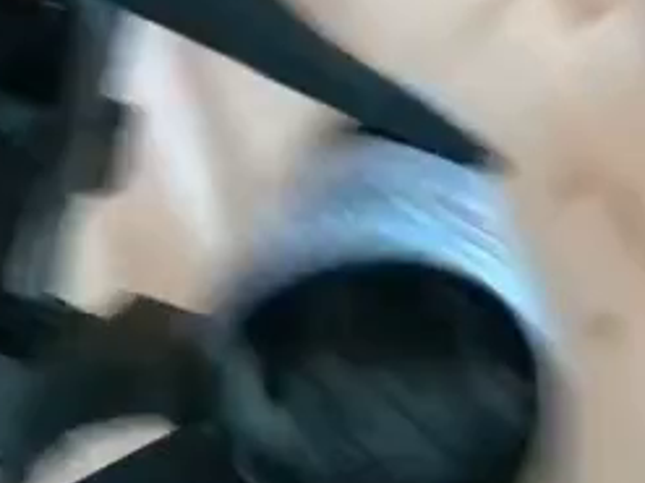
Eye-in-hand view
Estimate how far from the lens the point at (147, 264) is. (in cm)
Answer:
I'd estimate 45.0 centimeters.
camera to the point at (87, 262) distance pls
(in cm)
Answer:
It's roughly 45.6 centimeters from the lens.
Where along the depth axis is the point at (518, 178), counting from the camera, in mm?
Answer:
435 millimeters.
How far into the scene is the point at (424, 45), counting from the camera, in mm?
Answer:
474 millimeters, roughly.
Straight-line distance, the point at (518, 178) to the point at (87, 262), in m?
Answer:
It's about 0.224 meters.
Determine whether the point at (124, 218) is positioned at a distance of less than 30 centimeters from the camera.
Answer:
No.
